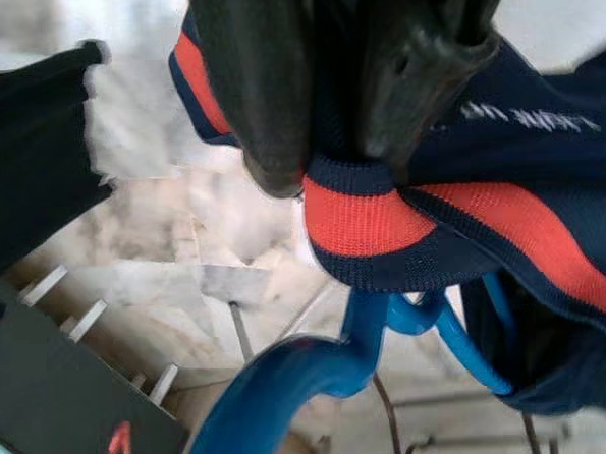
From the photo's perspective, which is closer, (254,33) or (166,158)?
(254,33)

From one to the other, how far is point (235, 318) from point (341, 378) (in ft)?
3.974

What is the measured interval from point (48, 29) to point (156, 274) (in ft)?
2.484

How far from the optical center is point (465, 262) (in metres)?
0.088

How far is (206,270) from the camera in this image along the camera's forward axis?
1.298 meters

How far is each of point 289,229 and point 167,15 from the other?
22.93 inches

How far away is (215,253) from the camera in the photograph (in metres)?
1.245

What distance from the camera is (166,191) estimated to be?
114.4 centimetres

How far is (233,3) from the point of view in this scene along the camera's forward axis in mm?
78

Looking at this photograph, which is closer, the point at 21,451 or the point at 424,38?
the point at 424,38

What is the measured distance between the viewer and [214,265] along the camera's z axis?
1277 mm

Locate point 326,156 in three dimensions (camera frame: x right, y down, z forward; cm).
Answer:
(0.5, -1.4, 7.9)

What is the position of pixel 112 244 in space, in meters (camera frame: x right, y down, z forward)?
(-0.624, 0.059, 1.331)

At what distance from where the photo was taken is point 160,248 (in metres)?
1.291

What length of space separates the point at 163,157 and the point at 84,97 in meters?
0.302

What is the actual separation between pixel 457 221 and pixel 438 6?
1.74 inches

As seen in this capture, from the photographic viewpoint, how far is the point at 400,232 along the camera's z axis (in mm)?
83

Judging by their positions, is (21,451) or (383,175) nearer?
(383,175)

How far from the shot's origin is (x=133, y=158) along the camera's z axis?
1103 mm

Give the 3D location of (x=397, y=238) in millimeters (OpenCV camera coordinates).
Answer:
(20, 2, 84)

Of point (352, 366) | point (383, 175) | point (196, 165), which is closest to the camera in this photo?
point (383, 175)

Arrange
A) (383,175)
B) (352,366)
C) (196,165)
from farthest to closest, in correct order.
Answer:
(196,165), (352,366), (383,175)

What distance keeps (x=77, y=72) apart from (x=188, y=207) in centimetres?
47.3
